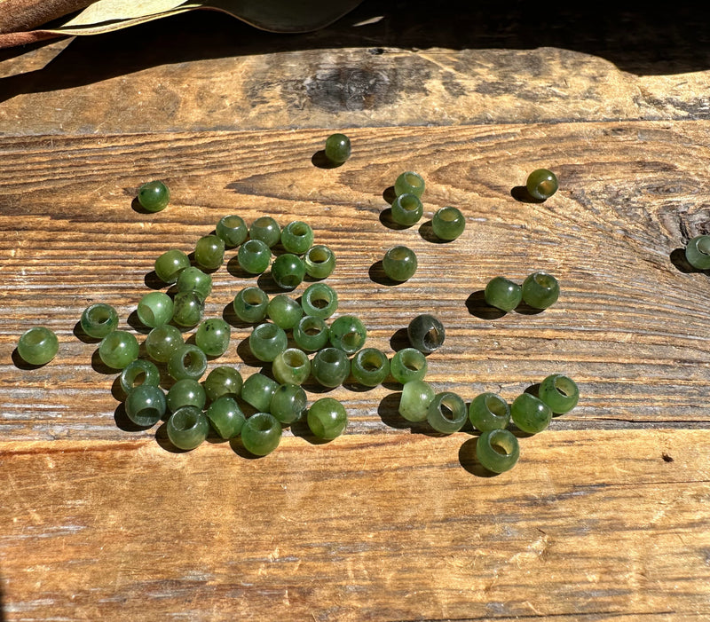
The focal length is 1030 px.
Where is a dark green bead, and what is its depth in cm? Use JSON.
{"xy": [497, 450], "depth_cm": 22.9}
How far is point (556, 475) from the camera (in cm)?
23.0
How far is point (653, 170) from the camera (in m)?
0.299
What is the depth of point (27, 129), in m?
0.302
